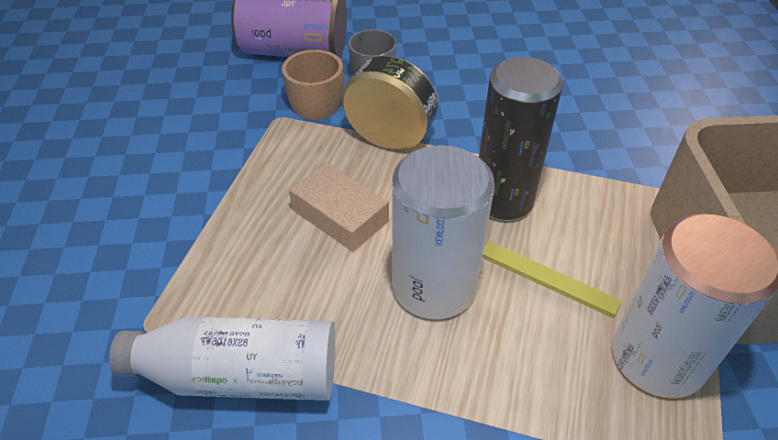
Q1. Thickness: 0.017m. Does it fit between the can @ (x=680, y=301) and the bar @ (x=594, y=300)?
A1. nope

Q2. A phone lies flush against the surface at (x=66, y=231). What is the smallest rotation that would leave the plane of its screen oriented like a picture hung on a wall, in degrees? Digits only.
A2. 90

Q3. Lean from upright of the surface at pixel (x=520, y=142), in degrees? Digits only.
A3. 0

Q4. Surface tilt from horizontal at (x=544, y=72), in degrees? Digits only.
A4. 0

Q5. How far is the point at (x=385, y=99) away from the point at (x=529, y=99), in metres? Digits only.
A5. 0.153

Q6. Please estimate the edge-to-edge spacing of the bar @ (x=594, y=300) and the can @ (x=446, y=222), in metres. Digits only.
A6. 0.016

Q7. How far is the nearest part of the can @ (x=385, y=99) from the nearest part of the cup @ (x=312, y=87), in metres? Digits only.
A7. 0.020

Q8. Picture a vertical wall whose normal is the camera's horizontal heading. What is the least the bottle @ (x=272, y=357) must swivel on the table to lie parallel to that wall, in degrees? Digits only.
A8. 2

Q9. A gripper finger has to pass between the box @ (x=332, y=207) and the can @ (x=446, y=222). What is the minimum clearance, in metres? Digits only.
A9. 0.038

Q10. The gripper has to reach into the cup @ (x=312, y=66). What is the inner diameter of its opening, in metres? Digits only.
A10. 0.052

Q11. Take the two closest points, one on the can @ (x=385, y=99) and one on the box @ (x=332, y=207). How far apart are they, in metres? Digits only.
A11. 0.059

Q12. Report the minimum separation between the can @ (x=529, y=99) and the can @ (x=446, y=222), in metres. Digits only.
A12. 0.053

